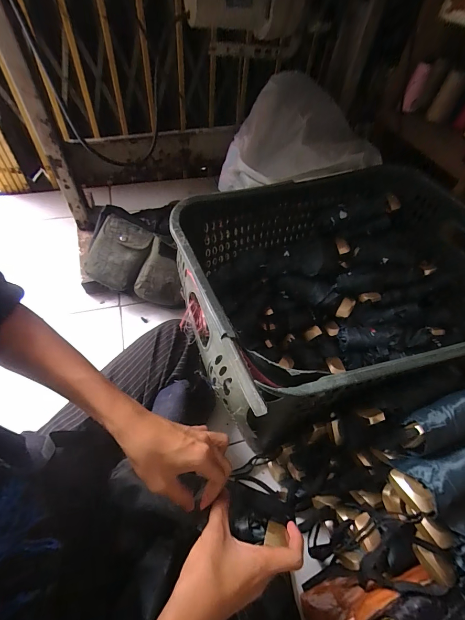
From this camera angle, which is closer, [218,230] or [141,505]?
[141,505]

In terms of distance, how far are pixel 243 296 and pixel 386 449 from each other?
384 mm

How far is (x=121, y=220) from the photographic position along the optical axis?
72.4 centimetres

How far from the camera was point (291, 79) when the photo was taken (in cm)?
73.2

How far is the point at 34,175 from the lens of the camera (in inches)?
40.99

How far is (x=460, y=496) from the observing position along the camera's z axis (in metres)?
0.330

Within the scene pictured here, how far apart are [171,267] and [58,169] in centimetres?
34.8

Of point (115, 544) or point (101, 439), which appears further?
point (101, 439)

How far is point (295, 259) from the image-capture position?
0.626 metres

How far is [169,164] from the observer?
89.6 centimetres

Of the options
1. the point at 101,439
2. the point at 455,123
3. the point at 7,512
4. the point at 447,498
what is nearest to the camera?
the point at 7,512

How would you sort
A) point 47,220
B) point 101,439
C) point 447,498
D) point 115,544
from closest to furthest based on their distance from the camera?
point 447,498
point 115,544
point 101,439
point 47,220

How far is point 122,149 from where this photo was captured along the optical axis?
781 mm

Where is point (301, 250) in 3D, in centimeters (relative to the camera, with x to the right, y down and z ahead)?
(14.4, -12.3, 62.2)

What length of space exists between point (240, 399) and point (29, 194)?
41.71 inches

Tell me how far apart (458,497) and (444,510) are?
0.082ft

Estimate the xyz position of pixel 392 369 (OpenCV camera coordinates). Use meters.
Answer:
(0.193, 0.071, 0.359)

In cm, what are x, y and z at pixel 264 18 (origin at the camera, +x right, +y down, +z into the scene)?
(6.9, -62.5, 64.2)

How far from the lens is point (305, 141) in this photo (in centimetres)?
73.9

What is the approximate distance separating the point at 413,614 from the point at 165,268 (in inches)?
26.57

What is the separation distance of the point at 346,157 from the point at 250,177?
22.1 centimetres

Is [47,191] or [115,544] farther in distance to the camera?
[47,191]

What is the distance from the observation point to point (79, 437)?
457 mm
